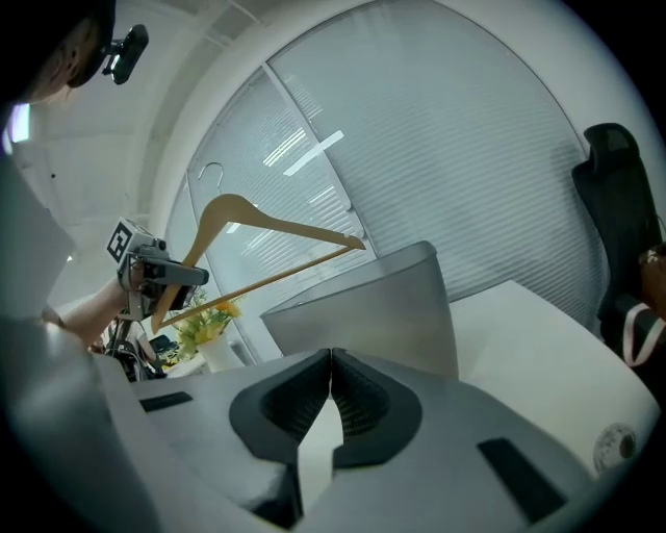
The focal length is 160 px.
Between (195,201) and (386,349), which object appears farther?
(195,201)

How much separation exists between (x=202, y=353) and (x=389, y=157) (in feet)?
2.452

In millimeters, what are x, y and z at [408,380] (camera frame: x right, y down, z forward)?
(36, 52, 62)

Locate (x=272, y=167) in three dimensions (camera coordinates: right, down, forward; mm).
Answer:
(-286, -488, 626)

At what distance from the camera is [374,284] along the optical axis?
0.564 ft

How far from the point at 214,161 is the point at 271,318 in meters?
1.221

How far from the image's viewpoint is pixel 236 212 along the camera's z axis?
211mm

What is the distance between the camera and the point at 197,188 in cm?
95.8

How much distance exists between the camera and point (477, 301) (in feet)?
1.188

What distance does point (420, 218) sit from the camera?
45.3cm

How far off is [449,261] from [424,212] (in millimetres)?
178

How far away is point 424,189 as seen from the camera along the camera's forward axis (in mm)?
428

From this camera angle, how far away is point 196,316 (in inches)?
10.27

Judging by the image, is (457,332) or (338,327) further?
(457,332)

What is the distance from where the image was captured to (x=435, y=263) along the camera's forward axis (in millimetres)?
152

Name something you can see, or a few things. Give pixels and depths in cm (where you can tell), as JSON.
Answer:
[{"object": "hanger", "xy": [271, 224]}, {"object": "container", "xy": [374, 302], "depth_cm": 17.7}]

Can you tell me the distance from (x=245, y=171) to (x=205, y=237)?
0.758 meters

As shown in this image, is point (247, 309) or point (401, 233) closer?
point (401, 233)
